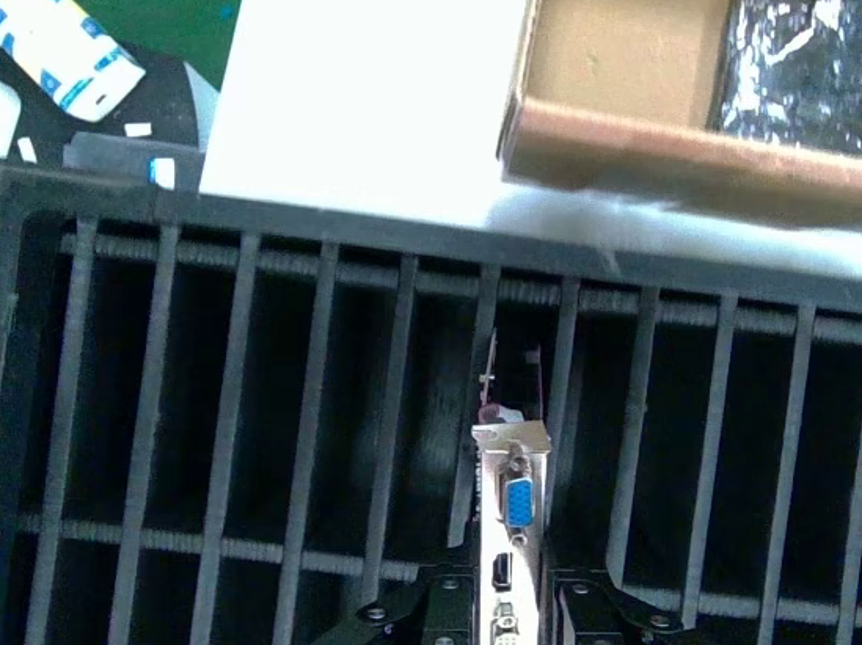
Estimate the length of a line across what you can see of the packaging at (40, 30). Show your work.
Actual size ≈ 10.6 cm
Endpoints: (12, 59), (71, 0)
Apparent size = sqrt((71 - 12)^2 + (59 - 0)^2) = 83 px
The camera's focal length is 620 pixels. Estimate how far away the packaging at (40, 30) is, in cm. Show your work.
Distance from the camera = focal length * actual size / apparent size = 620 * 10.6 / 83 = 79.2 cm
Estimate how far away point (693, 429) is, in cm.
30.8
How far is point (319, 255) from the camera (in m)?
0.295
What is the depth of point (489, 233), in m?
0.274
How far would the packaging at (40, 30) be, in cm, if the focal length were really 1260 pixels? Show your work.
Distance from the camera = focal length * actual size / apparent size = 1260 * 10.6 / 83 = 160.9 cm
